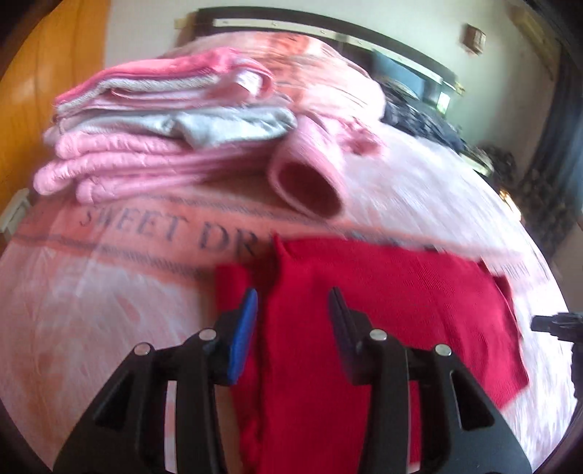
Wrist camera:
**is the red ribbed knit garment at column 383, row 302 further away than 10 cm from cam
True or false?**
true

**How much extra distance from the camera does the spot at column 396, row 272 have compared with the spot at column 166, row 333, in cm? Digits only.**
8.6

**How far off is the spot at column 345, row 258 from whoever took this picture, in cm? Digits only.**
25.6

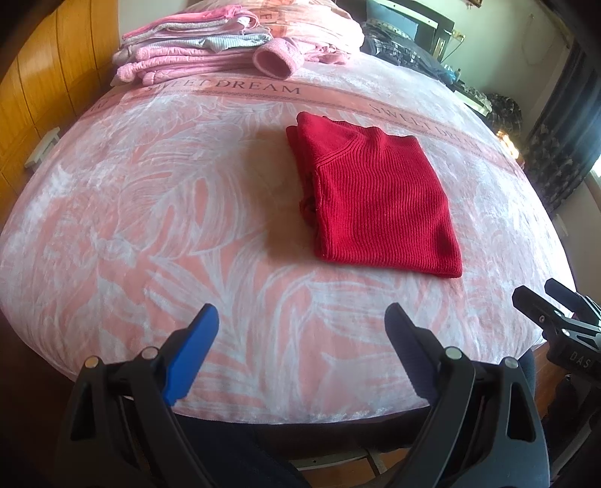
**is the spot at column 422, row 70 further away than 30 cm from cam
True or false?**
true

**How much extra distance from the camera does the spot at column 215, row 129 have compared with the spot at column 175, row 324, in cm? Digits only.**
9.2

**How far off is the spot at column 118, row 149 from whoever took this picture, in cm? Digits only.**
18.0

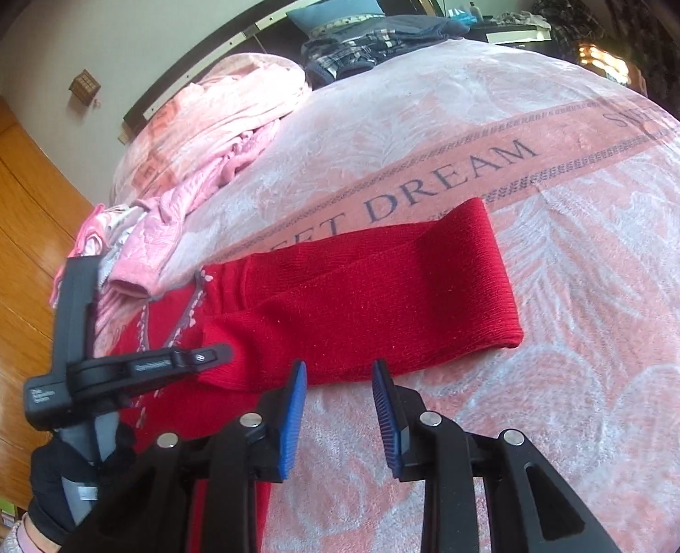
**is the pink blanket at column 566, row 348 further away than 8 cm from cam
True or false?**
true

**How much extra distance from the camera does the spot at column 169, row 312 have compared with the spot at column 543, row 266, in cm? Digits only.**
19.9

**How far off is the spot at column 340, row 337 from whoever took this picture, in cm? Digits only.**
19.1

